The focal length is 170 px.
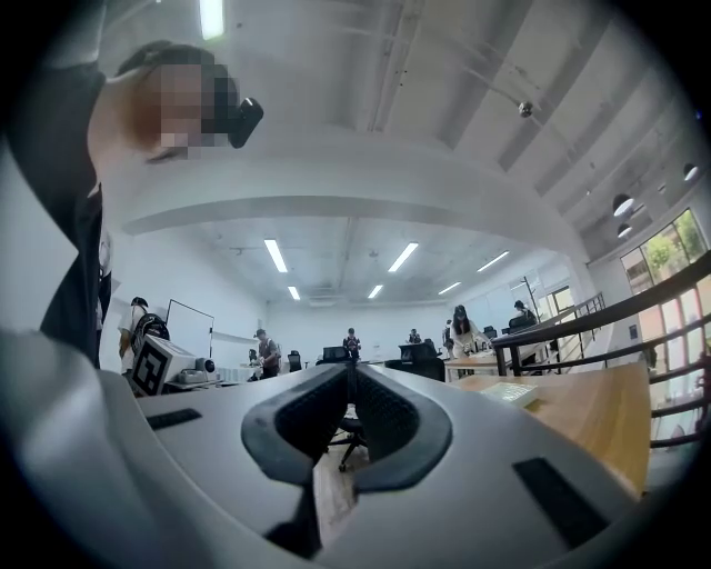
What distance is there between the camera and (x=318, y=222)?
3247mm

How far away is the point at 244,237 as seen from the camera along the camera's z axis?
3.237 m

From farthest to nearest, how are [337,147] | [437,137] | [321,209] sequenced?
[437,137], [337,147], [321,209]

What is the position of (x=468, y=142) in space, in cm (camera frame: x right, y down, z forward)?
(190.4, -230.2, 196.7)

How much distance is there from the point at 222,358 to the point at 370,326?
15.814 feet

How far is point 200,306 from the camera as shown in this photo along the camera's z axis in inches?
112.05

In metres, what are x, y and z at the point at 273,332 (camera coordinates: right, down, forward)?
(-2.929, 1.891, 5.701)

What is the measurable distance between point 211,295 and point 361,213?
3965mm

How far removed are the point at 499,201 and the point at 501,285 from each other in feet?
14.477

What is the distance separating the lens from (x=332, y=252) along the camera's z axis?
430.1 centimetres

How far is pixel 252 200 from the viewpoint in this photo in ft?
3.653

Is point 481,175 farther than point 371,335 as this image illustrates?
No

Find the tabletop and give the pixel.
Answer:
(594, 416)

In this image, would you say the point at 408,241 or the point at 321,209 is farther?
the point at 408,241

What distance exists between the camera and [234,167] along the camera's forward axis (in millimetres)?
1182

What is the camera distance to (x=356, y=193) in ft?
4.055

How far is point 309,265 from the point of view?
4.683 meters

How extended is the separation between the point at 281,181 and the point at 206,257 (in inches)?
130.09
